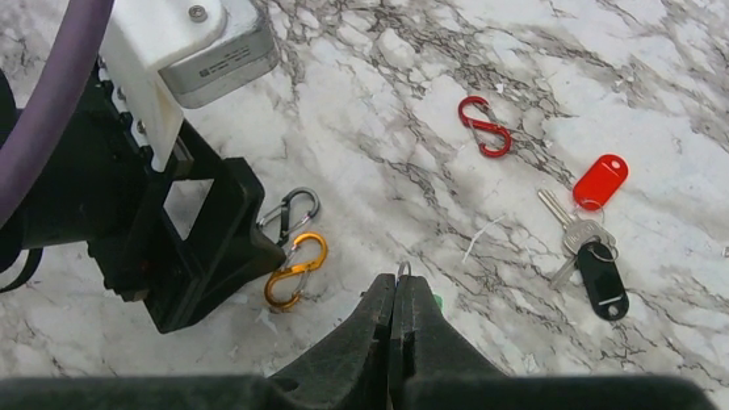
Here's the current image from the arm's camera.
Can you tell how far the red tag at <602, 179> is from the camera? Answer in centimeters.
About 33.7 centimeters.
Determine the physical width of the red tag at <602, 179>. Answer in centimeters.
About 2.1 centimeters.
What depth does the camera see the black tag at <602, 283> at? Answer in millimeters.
About 309 millimeters.
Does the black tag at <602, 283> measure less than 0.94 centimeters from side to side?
No.
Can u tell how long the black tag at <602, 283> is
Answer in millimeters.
About 48 millimeters.
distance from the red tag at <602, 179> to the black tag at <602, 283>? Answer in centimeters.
About 7.1 centimeters.
